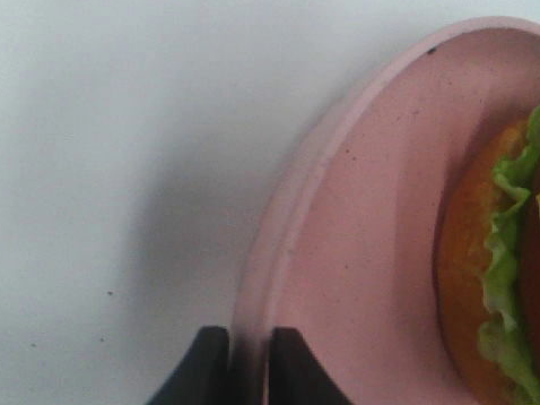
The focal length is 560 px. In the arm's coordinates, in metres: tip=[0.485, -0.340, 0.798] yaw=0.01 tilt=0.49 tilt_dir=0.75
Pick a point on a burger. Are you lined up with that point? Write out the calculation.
Burger: at (531, 277)
Where the gripper would land: (210, 336)
Offset right in the picture ≈ 0.074 m
Offset up in the picture ≈ 0.016 m
Picture right, in the arm's axes = (cos(yaw), sin(yaw)) = (cos(0.01), sin(0.01)) = (1.000, 0.010)
Picture up, in the arm's axes = (-sin(yaw), cos(yaw)) = (-0.010, 1.000)
Move = offset right * picture right + offset up * picture up = 0.074 * (1.000, 0.010) + 0.016 * (-0.010, 1.000) = (0.074, 0.017) m
Target = tip + move = (0.485, -0.340) + (0.074, 0.017) = (0.559, -0.323) m
Distance to move = sqrt(0.074^2 + 0.017^2) = 0.076 m
Lined up (within 0.02 m)? 0.076 >= 0.02, so no
